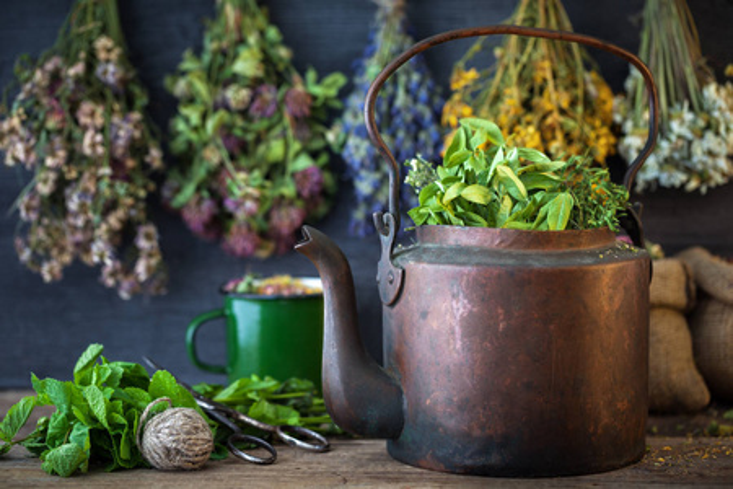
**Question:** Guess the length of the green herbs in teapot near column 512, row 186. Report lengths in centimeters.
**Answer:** About 14.5 centimetres

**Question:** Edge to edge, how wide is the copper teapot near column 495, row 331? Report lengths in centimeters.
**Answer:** About 26.7 centimetres

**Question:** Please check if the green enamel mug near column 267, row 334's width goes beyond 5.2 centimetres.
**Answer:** Yes

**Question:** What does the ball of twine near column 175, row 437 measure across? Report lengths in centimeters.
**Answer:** About 4.9 centimetres

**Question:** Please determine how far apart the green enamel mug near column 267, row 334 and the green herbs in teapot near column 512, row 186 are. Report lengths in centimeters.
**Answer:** About 35.6 centimetres

